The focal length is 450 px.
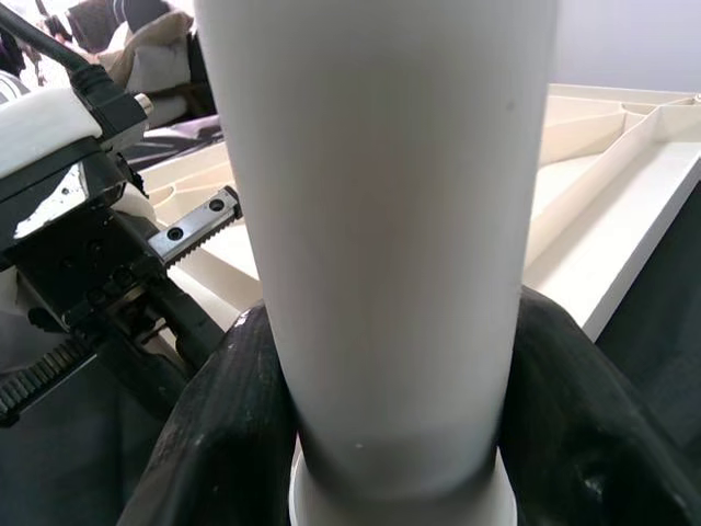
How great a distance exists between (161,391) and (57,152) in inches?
3.30

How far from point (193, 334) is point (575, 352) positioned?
0.419 ft

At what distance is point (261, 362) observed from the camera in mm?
63

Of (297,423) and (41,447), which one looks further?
(41,447)

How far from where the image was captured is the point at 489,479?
68 millimetres

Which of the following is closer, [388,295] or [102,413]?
[388,295]

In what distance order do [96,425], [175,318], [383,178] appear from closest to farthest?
[383,178], [175,318], [96,425]

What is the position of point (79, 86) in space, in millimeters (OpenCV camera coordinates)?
(-77, -49, 126)

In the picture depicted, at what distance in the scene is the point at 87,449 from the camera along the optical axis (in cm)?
21.0

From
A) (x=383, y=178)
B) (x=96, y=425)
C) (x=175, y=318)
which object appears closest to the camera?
(x=383, y=178)

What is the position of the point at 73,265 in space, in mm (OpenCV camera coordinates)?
(-83, 2, 134)

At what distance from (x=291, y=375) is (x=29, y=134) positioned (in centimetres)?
9.4

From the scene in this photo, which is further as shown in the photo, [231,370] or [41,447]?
[41,447]

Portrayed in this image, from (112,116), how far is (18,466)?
0.577ft

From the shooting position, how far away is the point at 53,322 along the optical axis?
14.6 cm

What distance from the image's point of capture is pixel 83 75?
128mm

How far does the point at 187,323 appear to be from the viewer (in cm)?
15.5

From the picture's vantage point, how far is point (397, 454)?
0.200 ft

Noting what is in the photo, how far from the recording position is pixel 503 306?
57 mm

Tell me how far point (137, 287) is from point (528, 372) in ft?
0.407

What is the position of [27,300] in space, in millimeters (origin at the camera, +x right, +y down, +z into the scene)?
(-101, 13, 140)

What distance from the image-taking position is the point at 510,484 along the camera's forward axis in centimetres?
6.9

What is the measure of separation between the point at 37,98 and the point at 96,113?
1.6 cm
